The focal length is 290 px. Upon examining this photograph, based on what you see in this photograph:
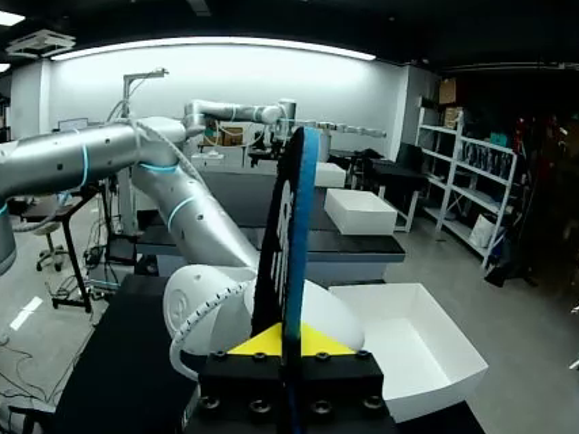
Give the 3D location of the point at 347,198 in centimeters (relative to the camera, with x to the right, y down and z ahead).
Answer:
(33.2, -10.5, 159.9)

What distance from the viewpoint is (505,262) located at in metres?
2.54

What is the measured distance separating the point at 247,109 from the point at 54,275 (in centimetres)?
220.8

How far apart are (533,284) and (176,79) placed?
5.92 metres

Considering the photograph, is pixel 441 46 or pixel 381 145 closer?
pixel 441 46

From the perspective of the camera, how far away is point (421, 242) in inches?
134.33

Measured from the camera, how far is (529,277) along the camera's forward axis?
8.220ft

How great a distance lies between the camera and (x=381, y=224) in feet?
4.81

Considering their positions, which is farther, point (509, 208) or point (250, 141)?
point (250, 141)

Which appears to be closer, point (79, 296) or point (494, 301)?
point (79, 296)

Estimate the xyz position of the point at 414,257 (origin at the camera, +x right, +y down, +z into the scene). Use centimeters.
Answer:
(143.2, 45.8, 303.2)

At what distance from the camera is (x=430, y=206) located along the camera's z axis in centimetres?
434.6

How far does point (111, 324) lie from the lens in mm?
672

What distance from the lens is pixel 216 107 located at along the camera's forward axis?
1.32m

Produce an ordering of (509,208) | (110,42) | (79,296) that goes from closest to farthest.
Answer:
1. (79,296)
2. (509,208)
3. (110,42)

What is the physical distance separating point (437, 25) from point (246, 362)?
5.17m

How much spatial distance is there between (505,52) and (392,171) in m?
2.34

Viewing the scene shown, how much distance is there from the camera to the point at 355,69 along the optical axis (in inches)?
169.65

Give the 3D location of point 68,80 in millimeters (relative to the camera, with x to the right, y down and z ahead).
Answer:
(-4136, -2556, 3662)

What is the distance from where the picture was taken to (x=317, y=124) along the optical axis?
3.75 meters

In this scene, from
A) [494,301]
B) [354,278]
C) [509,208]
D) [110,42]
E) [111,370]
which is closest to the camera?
[111,370]

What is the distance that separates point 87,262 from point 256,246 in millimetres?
1324

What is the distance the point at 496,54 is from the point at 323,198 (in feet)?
10.88
